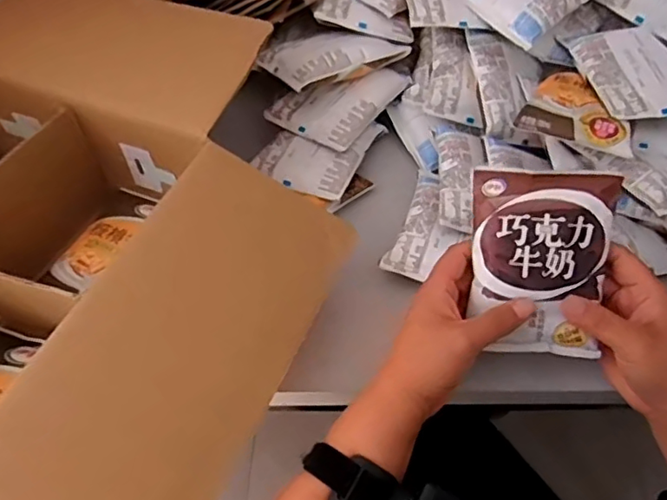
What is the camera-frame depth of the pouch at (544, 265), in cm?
40.7
